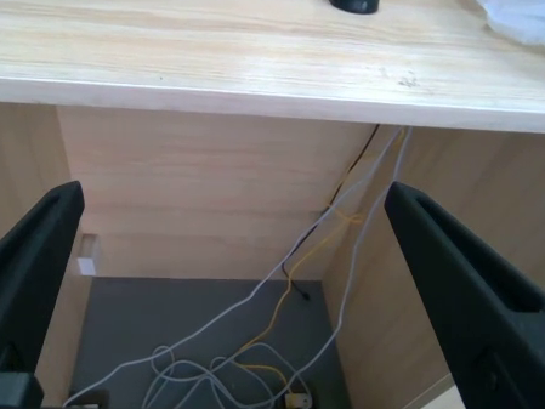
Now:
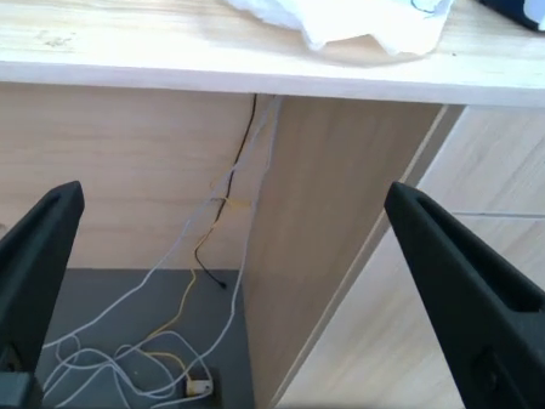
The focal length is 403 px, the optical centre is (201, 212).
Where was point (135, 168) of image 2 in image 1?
[245, 181]
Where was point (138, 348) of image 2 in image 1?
[233, 361]
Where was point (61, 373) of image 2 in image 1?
[159, 385]
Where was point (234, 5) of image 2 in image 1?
[519, 40]
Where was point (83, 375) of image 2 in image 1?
[182, 387]
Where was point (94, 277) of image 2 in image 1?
[179, 287]
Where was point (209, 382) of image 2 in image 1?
[307, 396]
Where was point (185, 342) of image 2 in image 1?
[278, 355]
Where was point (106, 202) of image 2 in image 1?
[206, 213]
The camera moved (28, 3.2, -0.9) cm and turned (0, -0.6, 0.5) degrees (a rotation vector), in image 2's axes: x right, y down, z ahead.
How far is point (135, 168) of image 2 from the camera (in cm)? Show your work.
Match in image 1: (245, 181)
Lens distortion: small
Without the rotation = (245, 181) rotated by (0, 0.6, -0.5) degrees = (249, 181)
Parallax in x = 249 - 135 = 114 px
Pixels from centre = 249 - 201 = 48 px
Depth = (focal length * move right - pixels from centre * move ahead) / parallax = (403 * 28 - 48 * (-0.9)) / 114 = (11284 - (-43.2)) / 114 = 11327.2 / 114 = 99.4 cm
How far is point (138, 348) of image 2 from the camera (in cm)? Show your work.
Match in image 1: (233, 361)
Lens distortion: small
Without the rotation = (233, 361) rotated by (0, 0.6, -0.5) degrees = (239, 361)
Parallax in x = 239 - 138 = 101 px
Pixels from centre = 239 - 201 = 38 px
Depth = (focal length * move right - pixels from centre * move ahead) / parallax = (403 * 28 - 38 * (-0.9)) / 101 = (11284 - (-34.2)) / 101 = 11318.2 / 101 = 112.1 cm
